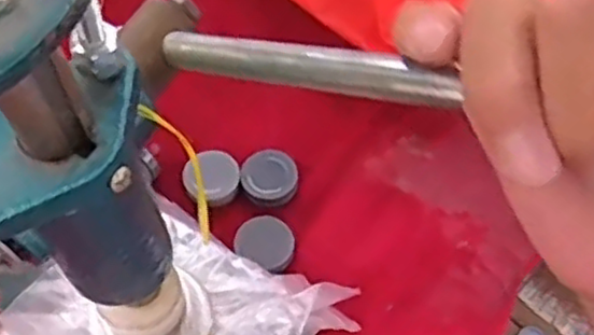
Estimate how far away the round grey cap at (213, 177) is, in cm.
44.4
